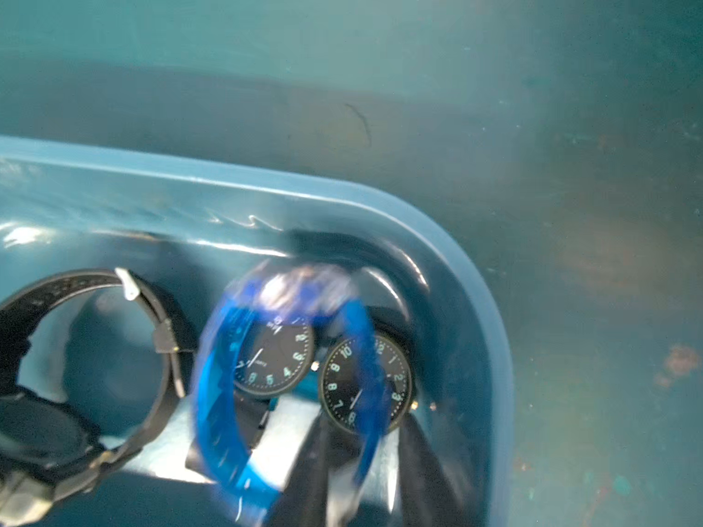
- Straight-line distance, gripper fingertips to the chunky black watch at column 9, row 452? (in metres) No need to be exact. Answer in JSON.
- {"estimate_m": 0.12}
